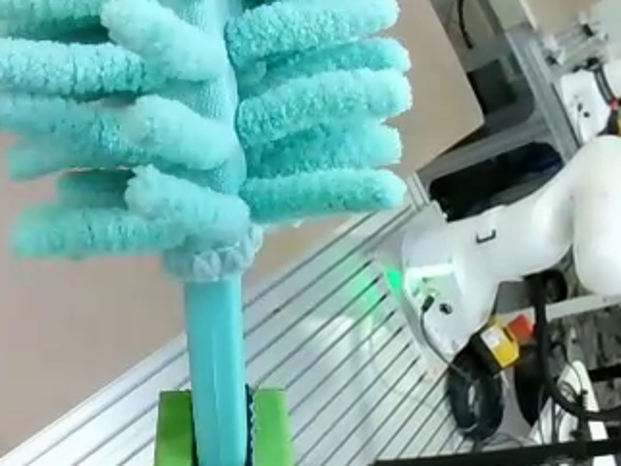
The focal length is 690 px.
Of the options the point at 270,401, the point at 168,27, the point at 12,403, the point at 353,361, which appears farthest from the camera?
the point at 353,361

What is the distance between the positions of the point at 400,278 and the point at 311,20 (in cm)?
106.9

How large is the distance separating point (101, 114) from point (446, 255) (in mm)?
1078

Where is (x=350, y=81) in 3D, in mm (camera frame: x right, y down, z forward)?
(6, -24, 109)

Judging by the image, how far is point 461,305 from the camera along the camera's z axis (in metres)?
1.16

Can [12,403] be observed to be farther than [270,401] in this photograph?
Yes

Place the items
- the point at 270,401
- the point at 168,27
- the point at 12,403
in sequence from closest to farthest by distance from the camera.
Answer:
1. the point at 168,27
2. the point at 270,401
3. the point at 12,403

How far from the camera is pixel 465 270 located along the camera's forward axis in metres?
1.14

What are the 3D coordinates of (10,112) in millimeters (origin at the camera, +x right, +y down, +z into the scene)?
(-46, -19, 100)

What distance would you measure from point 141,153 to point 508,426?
1232 millimetres

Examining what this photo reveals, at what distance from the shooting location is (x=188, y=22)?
99 mm

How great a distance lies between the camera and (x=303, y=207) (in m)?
0.11

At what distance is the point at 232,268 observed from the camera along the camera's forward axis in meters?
0.11

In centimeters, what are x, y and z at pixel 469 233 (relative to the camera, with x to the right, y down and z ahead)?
(26.5, -0.1, 114.0)

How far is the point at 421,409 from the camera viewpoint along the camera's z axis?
3.608 feet

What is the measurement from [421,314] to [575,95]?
46.64 inches

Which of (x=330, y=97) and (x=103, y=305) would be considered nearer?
(x=330, y=97)

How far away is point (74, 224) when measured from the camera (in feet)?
0.33

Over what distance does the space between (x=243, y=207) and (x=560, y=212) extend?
1029 millimetres

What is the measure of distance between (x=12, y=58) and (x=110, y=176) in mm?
24

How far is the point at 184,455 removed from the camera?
0.12 metres

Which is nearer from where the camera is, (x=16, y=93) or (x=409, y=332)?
(x=16, y=93)

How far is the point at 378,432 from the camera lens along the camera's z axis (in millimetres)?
1003
